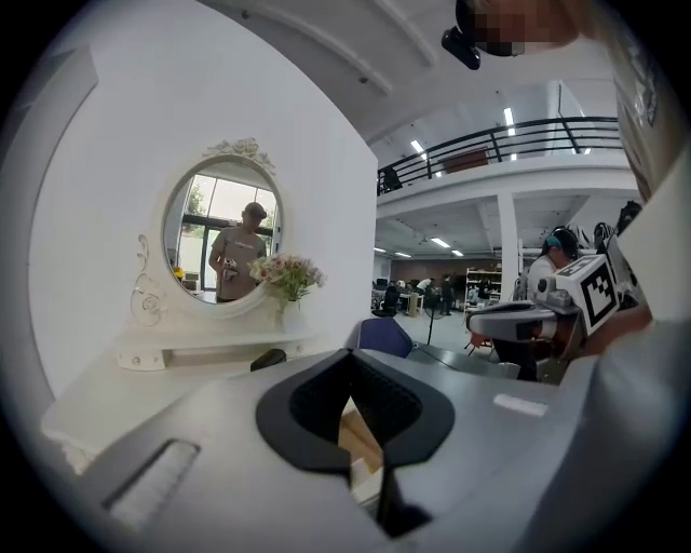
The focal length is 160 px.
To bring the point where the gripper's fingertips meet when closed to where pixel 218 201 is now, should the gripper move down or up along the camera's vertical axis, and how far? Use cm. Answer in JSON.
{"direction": "up", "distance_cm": 32.9}

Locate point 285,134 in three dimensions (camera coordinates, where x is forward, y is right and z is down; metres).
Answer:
(0.589, -0.287, -0.644)

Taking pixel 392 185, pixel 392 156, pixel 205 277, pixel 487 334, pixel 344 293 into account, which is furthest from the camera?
pixel 392 156

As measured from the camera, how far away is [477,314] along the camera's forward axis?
0.544 feet

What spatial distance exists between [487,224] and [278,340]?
13.679ft

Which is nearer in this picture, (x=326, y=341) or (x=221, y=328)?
(x=221, y=328)

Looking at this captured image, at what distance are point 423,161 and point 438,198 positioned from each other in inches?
41.40

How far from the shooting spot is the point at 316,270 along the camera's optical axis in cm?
60.8

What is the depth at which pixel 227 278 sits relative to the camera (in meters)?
0.533

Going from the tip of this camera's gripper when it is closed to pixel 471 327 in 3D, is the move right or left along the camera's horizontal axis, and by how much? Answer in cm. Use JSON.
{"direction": "right", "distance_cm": 14.2}

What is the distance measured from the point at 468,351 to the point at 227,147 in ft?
13.087

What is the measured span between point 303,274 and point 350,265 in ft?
1.311

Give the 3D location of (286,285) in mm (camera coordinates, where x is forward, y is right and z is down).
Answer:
(549, -214, 42)

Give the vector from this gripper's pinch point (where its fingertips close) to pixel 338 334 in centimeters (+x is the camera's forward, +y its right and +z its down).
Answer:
(77.1, -6.0, 28.7)

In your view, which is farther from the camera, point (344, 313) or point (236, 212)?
point (344, 313)

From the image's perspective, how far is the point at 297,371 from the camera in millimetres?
71

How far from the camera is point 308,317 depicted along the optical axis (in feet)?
2.410

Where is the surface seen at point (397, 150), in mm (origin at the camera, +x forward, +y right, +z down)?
(4247, 1556, -3835)

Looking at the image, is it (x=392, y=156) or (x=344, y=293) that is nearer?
(x=344, y=293)

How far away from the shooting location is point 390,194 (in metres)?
2.898

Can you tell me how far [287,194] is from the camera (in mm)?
634

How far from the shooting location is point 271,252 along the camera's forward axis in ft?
2.070

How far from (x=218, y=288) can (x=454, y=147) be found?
13.321 feet

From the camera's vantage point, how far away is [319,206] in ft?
2.477

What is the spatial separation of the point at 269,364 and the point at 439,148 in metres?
3.958

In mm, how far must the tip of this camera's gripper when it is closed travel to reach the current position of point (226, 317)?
609

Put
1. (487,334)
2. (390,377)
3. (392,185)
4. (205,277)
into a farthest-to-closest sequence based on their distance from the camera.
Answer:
1. (392,185)
2. (205,277)
3. (487,334)
4. (390,377)
